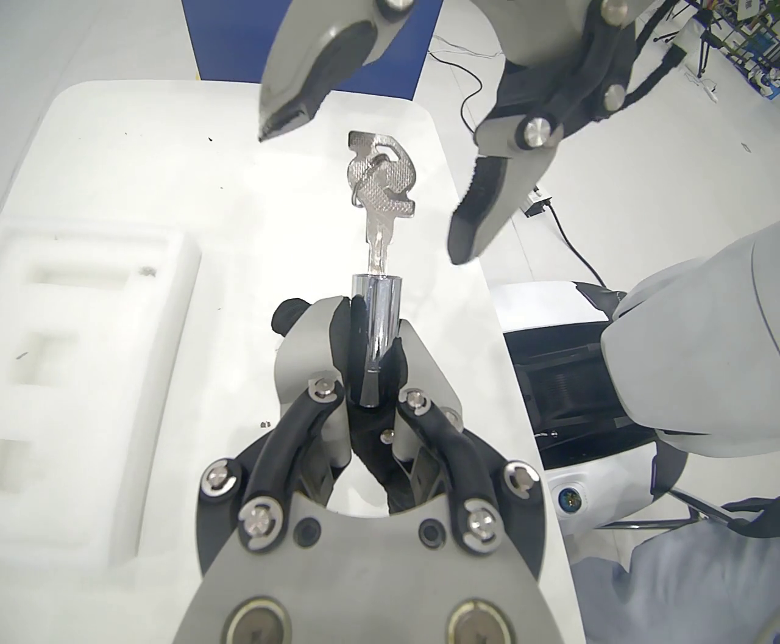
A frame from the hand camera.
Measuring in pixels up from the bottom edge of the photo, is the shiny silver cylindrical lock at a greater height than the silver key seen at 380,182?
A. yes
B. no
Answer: B.
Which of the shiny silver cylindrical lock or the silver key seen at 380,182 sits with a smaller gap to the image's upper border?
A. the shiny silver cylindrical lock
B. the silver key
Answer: B.
